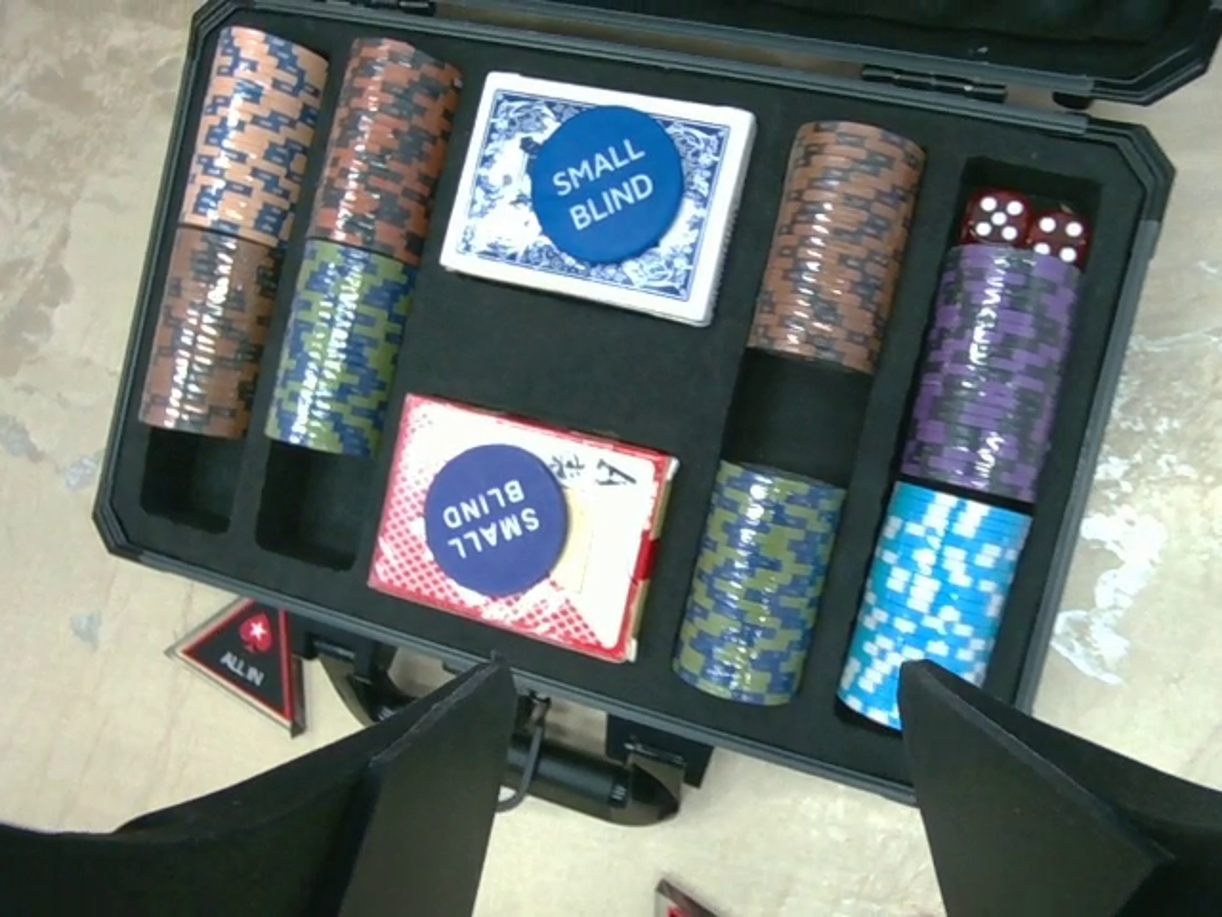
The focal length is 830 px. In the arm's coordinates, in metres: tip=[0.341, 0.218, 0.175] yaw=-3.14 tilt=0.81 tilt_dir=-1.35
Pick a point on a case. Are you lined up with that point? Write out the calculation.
Case: at (247, 514)
Where the gripper would land if lowered straight down: (778, 609)
Error right in the image: about -0.190 m
Error up in the image: about 0.027 m
Image right, in the arm's axes = (cos(yaw), sin(yaw)) = (cos(-3.14), sin(-3.14)) = (-1.000, -0.002)
Image up, in the arm's axes = (-sin(yaw), cos(yaw)) = (0.002, -1.000)
Move = error right * image right + error up * image up = -0.190 * (-1.000, -0.002) + 0.027 * (0.002, -1.000) = (0.190, -0.027) m
Target = tip + move = (0.341, 0.218) + (0.190, -0.027) = (0.531, 0.191) m
Length of the move = sqrt(0.190^2 + (-0.027)^2) = 0.192 m
Lined up (within 0.02 m)? 0.192 >= 0.02, so no
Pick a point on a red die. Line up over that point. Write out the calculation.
Red die: at (999, 209)
Where the gripper would land if lowered straight down: (778, 609)
Error right in the image: about 0.065 m
Error up in the image: about 0.118 m
Image right, in the arm's axes = (cos(yaw), sin(yaw)) = (cos(-3.14), sin(-3.14)) = (-1.000, -0.002)
Image up, in the arm's axes = (-sin(yaw), cos(yaw)) = (0.002, -1.000)
Move = error right * image right + error up * image up = 0.065 * (-1.000, -0.002) + 0.118 * (0.002, -1.000) = (-0.065, -0.118) m
Target = tip + move = (0.341, 0.218) + (-0.065, -0.118) = (0.276, 0.100) m
Length of the move = sqrt((-0.065)^2 + (-0.118)^2) = 0.135 m
Lined up to begin with (within 0.02 m)? 0.135 >= 0.02, so no
